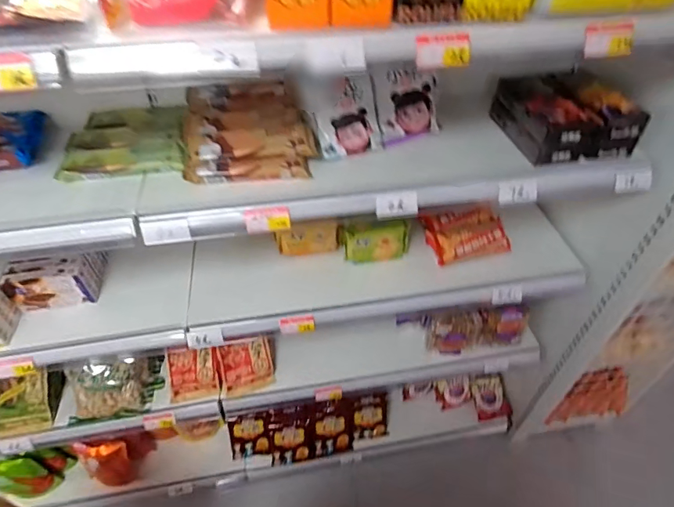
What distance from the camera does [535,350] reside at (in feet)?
3.763

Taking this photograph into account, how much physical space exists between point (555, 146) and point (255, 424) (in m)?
1.142

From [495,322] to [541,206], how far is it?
12.84 inches

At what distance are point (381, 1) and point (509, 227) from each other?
68.3cm

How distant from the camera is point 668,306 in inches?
38.84

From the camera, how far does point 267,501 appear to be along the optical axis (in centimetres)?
133.6

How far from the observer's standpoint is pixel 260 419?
1.360 metres

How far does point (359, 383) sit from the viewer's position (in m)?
1.287

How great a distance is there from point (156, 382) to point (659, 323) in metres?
1.273

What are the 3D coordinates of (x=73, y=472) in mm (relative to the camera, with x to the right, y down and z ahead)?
(-825, 689, 1393)

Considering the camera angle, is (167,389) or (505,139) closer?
(505,139)

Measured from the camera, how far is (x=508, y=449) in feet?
4.546

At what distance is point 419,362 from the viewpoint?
1.238 metres

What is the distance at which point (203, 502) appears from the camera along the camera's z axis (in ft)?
4.460

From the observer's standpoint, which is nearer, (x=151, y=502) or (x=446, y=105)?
(x=446, y=105)

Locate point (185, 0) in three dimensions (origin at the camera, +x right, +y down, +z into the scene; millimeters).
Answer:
(-176, -294, 516)

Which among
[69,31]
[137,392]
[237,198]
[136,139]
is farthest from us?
[137,392]

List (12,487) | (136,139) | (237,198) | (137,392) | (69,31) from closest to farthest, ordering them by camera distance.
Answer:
(69,31), (237,198), (136,139), (137,392), (12,487)

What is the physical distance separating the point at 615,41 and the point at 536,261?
56.4cm

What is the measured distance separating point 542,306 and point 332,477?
835mm

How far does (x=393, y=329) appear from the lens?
122.6 cm

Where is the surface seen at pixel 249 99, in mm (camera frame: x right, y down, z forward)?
(-160, -282, 810)

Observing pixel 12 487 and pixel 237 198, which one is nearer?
pixel 237 198
